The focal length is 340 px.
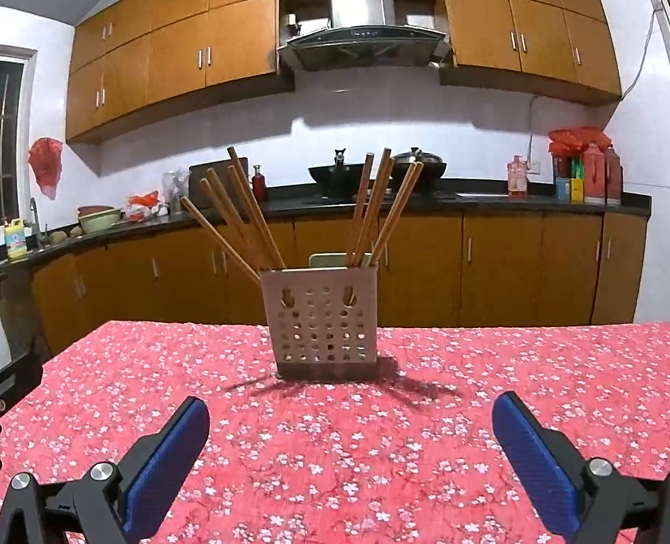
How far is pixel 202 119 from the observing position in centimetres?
196.6

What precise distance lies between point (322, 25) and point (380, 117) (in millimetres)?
741

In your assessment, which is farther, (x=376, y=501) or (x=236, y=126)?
(x=236, y=126)

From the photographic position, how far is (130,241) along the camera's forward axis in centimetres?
160.6

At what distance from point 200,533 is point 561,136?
2334mm

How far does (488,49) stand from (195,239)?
70.15 inches

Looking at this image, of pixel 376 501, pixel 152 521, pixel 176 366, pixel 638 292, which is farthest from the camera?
pixel 638 292

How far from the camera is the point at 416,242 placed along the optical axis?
1.468 meters

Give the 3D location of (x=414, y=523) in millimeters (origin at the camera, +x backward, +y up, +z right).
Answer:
(-194, -182, 56)

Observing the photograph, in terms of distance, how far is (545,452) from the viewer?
0.222 ft

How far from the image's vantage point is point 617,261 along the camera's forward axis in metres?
1.351

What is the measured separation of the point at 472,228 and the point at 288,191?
1.100m

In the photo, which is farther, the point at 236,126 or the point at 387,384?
the point at 236,126

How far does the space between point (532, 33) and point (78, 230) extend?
305.8cm

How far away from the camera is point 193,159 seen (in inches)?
80.13

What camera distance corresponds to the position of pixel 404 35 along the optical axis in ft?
4.443

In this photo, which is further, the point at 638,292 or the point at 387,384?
the point at 638,292

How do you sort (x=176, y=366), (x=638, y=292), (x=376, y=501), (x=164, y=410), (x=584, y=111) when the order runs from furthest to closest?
(x=584, y=111)
(x=638, y=292)
(x=176, y=366)
(x=164, y=410)
(x=376, y=501)

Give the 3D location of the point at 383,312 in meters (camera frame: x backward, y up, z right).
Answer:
(-1.571, -0.187, 0.225)

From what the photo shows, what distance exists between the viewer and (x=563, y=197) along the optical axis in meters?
1.661

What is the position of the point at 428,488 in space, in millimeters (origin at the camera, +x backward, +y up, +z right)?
(-226, -173, 74)

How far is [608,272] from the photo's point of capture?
1.372 meters

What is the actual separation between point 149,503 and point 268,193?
206.1 centimetres
